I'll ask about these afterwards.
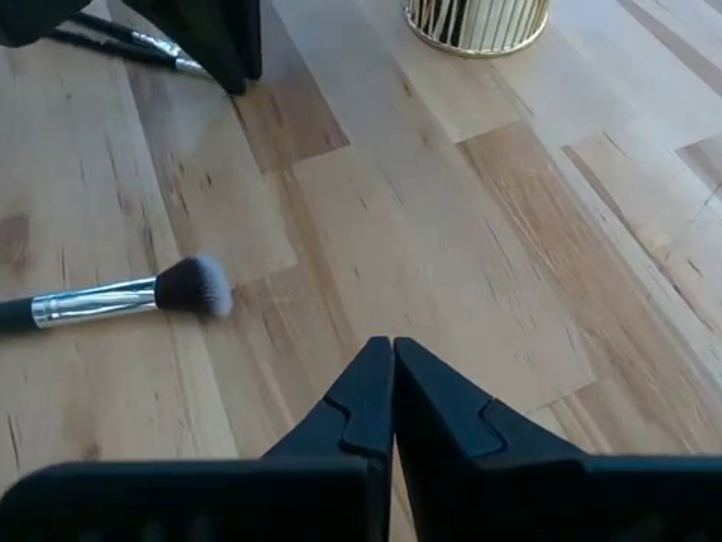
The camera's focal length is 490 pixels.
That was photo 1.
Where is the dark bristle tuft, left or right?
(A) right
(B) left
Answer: B
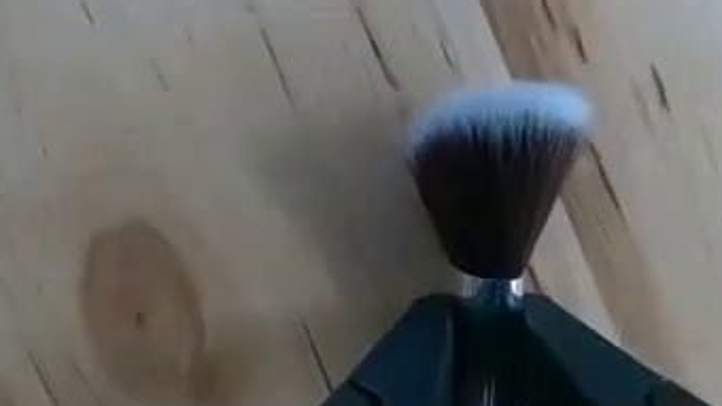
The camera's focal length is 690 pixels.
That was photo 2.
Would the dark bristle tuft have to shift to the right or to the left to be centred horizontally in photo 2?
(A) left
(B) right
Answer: A
